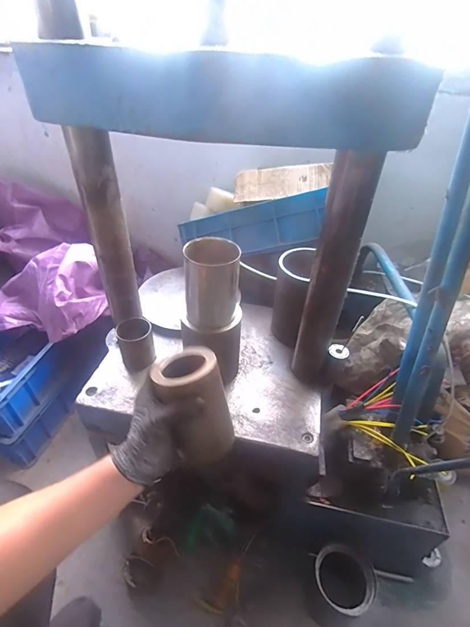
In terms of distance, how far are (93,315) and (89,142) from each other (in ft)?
1.743

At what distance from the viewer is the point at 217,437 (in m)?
0.456

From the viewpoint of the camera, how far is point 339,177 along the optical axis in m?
0.448

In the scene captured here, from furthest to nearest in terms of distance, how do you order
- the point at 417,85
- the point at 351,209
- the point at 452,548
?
the point at 452,548
the point at 351,209
the point at 417,85

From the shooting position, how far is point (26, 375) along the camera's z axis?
0.890 m

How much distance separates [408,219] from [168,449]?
3.115 ft

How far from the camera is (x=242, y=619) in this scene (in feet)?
2.400

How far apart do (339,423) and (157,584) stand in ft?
1.844

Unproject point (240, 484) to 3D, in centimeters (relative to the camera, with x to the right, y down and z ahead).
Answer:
(1.5, 42.6, 84.1)

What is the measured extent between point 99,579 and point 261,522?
0.406 m

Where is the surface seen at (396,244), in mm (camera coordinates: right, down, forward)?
(501, -215, 1050)

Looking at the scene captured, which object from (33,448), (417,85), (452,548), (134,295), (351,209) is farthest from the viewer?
(33,448)

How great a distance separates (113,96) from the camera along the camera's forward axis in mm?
390

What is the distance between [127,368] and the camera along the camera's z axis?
69.1cm

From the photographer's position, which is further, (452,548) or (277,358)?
(452,548)

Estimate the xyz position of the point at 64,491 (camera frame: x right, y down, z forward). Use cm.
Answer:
(-19.9, 20.8, 39.5)

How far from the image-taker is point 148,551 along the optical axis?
82.0cm

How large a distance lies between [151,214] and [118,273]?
0.608 metres

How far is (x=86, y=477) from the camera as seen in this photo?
408 millimetres

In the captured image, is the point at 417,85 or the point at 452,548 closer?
the point at 417,85

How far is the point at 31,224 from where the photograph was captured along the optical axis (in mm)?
1163

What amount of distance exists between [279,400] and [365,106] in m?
0.492
